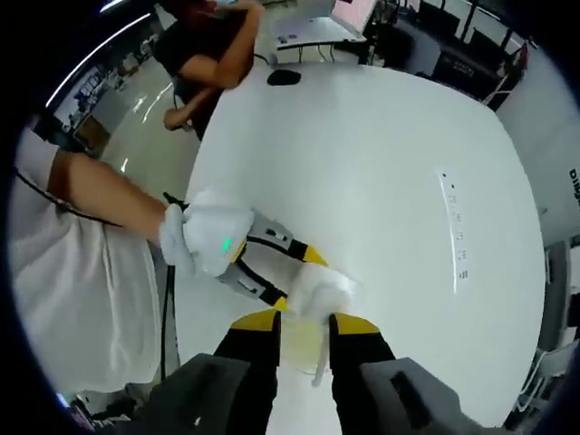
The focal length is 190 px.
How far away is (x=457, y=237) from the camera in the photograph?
30.7cm

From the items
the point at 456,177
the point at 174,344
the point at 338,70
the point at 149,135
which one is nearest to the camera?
the point at 174,344

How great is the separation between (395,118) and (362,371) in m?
0.536

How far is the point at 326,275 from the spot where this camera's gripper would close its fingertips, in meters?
0.062

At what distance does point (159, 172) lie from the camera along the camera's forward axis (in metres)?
1.150

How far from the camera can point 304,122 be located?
40.6 cm

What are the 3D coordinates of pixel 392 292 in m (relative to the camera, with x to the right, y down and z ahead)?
(0.165, 0.119, 0.293)

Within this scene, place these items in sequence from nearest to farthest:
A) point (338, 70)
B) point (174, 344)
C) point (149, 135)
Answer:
point (174, 344) → point (338, 70) → point (149, 135)

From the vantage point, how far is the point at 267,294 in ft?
0.716

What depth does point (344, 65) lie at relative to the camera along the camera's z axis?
0.487 meters

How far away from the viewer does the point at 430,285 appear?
288mm

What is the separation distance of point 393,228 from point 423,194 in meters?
0.114

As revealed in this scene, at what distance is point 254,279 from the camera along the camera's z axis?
219 mm

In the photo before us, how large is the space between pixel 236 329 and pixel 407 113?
59.2 centimetres

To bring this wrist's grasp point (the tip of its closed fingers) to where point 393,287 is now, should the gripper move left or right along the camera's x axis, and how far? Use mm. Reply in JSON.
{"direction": "right", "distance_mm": 155}

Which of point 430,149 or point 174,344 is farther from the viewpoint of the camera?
point 430,149

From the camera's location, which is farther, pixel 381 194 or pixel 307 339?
pixel 381 194

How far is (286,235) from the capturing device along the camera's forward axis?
0.229 metres

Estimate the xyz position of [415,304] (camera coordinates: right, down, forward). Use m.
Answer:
(0.213, 0.147, 0.281)

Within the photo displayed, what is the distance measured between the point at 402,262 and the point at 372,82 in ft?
1.770

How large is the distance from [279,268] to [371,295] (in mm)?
164

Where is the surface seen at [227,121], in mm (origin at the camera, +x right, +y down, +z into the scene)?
(-190, -272, 430)

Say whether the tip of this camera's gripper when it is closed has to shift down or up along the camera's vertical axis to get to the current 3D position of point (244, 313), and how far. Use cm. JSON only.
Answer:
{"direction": "down", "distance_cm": 9.9}

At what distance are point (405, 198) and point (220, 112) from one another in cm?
52.0

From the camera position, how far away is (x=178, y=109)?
1.581 feet

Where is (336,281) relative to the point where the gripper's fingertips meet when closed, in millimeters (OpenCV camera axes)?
(27, 1, 56)

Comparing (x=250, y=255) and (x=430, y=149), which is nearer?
(x=250, y=255)
